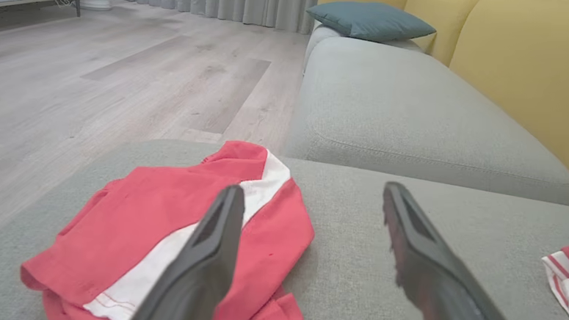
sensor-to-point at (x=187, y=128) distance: 52.6 inches
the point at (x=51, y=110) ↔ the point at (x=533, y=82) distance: 60.7 inches
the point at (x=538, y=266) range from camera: 12.4 inches
